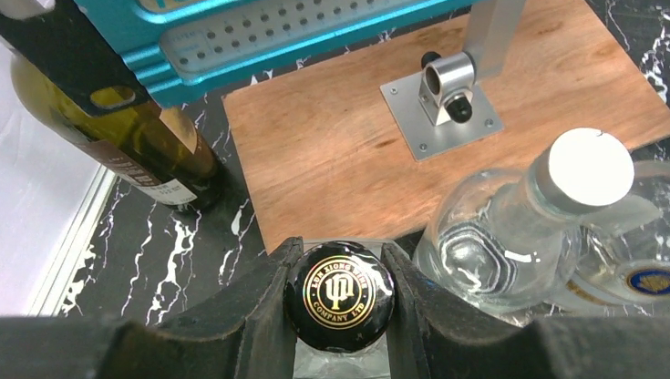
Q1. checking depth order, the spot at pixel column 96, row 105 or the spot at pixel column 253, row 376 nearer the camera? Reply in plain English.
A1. Pretty sure it's the spot at pixel column 253, row 376.

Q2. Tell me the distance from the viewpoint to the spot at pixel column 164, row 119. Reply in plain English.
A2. About 29.1 cm.

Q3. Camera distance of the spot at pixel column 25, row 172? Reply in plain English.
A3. 39.4 cm.

